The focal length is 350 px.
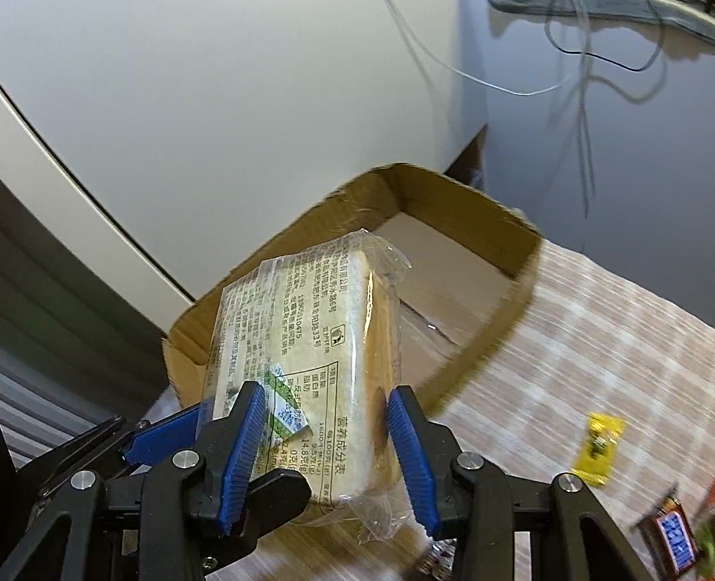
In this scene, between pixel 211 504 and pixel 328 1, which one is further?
pixel 328 1

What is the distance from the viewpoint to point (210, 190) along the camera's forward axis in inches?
11.08

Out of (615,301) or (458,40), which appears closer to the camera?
(615,301)

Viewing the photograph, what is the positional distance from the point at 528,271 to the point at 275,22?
0.297 meters

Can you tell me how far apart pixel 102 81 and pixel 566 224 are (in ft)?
2.666

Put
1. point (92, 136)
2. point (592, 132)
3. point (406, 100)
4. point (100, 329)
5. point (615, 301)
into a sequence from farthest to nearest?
point (592, 132) → point (406, 100) → point (100, 329) → point (615, 301) → point (92, 136)

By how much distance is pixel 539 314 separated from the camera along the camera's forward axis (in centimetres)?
24.3

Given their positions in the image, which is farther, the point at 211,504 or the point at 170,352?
the point at 170,352

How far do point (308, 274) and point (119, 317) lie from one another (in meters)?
0.360

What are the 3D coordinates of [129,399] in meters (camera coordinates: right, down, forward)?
(-0.329, 0.158, 0.415)

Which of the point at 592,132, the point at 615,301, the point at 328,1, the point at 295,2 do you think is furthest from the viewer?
the point at 592,132

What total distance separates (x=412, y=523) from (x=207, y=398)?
148mm

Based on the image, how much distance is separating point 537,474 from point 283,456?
0.170 metres

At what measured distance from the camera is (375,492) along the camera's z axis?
0.321ft

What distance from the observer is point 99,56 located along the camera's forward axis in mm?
156

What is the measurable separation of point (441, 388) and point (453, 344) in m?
0.043

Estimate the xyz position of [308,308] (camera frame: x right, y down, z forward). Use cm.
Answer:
(-1.8, 0.7, 13.1)

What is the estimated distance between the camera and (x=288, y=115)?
30.8cm

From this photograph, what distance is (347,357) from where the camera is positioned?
11.3 cm

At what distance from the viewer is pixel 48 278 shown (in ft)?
0.904

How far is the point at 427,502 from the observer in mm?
66

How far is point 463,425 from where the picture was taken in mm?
215

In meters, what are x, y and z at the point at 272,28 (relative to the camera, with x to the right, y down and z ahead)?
(-0.070, -0.242, 0.249)
